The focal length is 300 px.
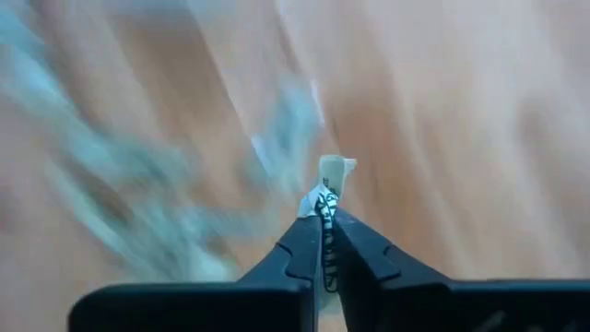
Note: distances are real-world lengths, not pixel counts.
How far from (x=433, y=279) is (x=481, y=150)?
0.136m

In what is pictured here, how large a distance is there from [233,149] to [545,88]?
0.177m

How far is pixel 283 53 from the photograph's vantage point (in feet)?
0.566

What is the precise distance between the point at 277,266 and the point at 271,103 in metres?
0.122

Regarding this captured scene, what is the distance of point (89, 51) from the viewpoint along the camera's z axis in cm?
17.8

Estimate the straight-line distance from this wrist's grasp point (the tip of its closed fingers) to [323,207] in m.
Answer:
0.005

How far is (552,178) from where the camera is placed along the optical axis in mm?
163

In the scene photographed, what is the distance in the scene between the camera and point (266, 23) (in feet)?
0.569

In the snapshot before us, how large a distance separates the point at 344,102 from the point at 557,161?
0.121 meters

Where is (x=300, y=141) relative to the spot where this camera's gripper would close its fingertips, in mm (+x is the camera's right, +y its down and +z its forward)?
(-9, -33, 60)

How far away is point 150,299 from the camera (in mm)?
36

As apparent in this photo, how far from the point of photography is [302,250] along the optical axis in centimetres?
7.2

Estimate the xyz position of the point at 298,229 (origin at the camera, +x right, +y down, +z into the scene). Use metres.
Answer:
(0.000, 0.018, 0.086)

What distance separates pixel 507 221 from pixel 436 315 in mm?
159

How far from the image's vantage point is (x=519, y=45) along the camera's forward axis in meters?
0.165

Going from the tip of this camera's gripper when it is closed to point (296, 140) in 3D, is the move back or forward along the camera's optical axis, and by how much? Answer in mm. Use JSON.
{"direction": "forward", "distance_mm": 60}

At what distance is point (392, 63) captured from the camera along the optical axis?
0.169m

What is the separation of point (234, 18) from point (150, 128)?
81mm

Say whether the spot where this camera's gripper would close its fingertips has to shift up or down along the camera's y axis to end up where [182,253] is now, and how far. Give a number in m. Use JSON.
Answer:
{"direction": "down", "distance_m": 0.030}

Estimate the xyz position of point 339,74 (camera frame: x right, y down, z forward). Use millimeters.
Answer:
(24, -53, 170)

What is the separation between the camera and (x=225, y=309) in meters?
0.036

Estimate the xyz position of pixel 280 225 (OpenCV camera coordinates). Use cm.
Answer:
(-0.9, 3.3, 17.0)
